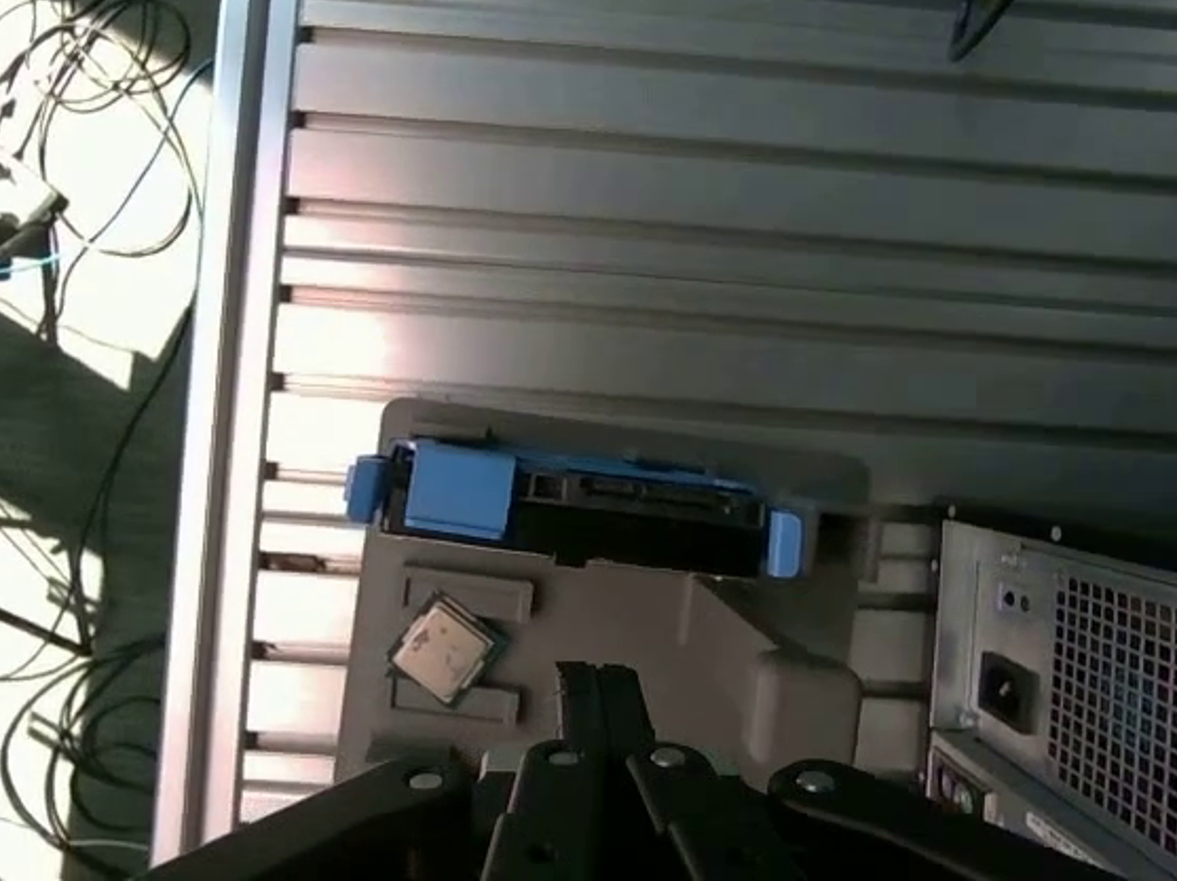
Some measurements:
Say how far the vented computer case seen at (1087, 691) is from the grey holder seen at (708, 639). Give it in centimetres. 13.1 centimetres.
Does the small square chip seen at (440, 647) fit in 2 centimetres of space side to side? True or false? False.
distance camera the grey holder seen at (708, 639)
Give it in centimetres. 32.4 centimetres.
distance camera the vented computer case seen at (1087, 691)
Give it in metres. 0.289 metres.
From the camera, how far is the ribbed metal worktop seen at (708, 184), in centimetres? 38.0 centimetres.
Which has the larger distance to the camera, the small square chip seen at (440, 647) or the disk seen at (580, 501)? The small square chip.
